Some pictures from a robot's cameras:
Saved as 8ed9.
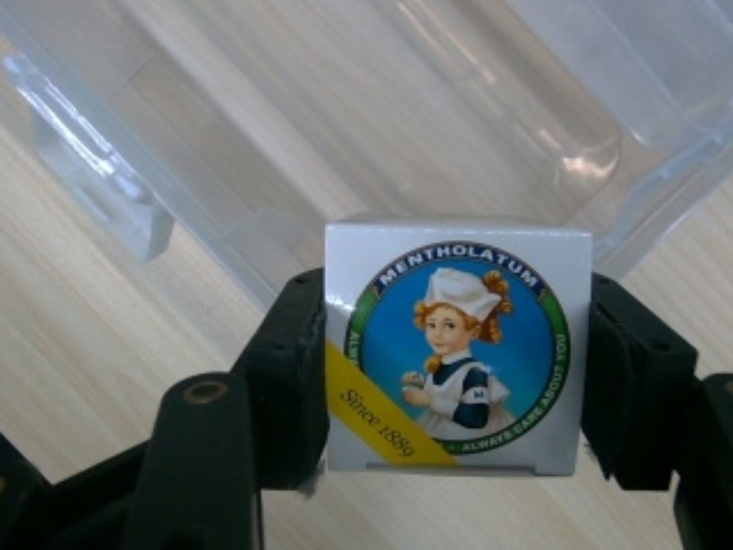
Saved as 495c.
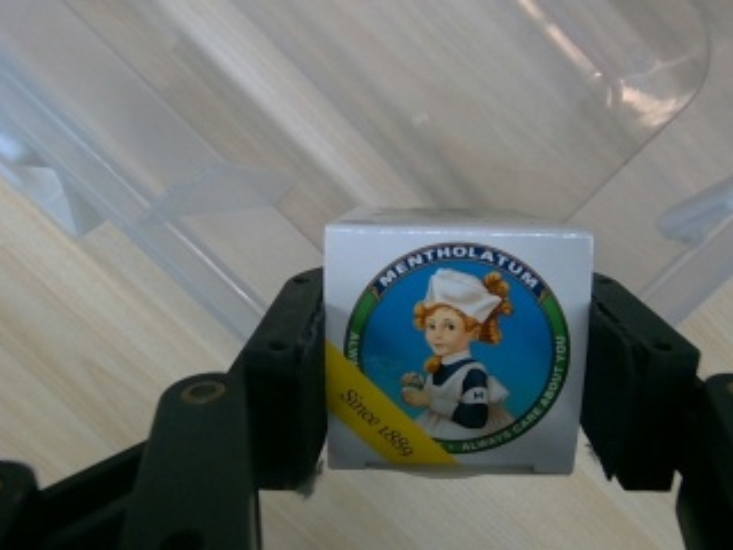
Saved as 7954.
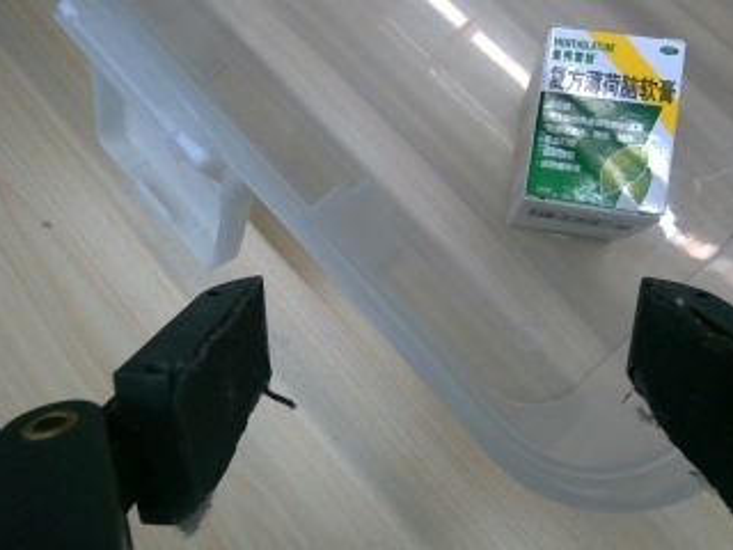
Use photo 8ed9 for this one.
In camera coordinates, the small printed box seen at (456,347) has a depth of 8.4cm.
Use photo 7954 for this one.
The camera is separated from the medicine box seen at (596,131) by 15.8cm.
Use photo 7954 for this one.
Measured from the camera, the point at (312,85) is 22.9cm away.
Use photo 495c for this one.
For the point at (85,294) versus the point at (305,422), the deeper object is the point at (85,294).
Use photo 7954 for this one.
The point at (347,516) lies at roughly 20.5cm from the camera.
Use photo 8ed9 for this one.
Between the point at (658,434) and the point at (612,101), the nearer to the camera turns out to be the point at (658,434).
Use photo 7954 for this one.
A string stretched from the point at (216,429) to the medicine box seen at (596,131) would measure 14.5cm.
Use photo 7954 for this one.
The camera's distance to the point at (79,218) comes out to 23.9cm.
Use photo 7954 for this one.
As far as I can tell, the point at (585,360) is 19.7cm from the camera.
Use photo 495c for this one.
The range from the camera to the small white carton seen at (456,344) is 8.5cm.
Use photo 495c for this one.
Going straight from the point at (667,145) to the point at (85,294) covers 25.3cm.
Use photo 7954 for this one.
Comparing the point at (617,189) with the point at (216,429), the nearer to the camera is the point at (216,429).
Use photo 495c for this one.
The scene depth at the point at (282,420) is 7.5cm.
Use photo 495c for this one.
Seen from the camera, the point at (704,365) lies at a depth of 20.8cm.
